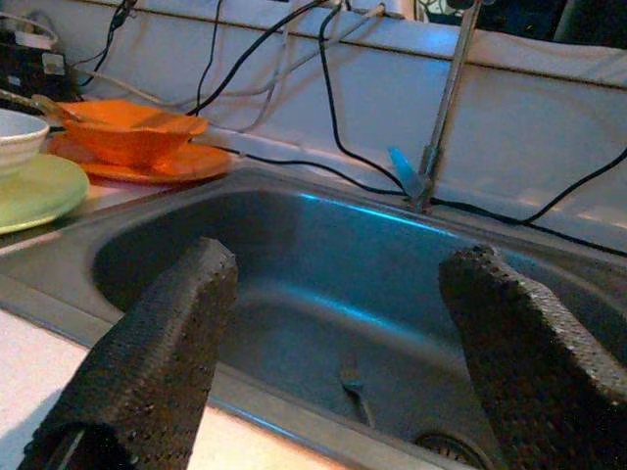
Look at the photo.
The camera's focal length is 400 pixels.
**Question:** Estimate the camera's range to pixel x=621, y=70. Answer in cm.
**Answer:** 44.2

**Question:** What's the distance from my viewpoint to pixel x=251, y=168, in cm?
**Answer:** 57.9

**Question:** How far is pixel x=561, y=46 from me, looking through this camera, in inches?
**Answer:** 17.8

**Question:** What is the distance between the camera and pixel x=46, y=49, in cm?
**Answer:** 68.0

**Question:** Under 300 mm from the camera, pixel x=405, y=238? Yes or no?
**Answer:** No.

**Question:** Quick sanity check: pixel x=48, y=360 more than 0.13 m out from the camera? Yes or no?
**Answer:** Yes.

